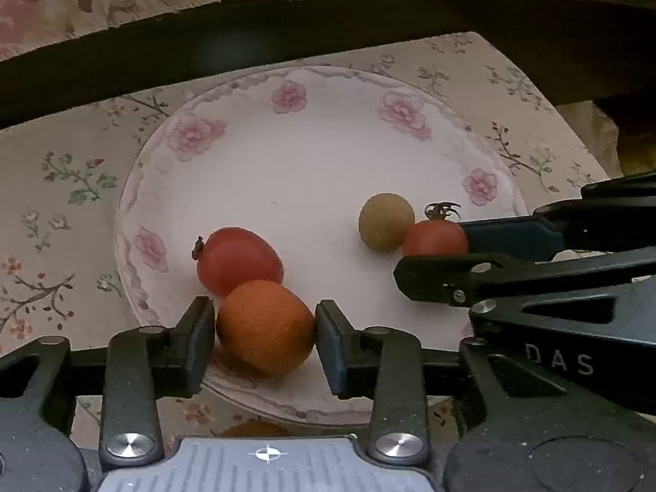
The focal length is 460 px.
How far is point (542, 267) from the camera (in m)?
0.11
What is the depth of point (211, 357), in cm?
15.6
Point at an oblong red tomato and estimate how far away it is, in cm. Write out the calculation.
Location: (238, 260)
Endpoints: (197, 270), (273, 250)
Size in the image = √((273 - 197)² + (270 - 250)²) = 79 px
True size ≈ 3.1 cm
Distance = focal length × true size / size in the image = 460 × 3.1 / 79 = 18.1 cm
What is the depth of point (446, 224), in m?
0.18
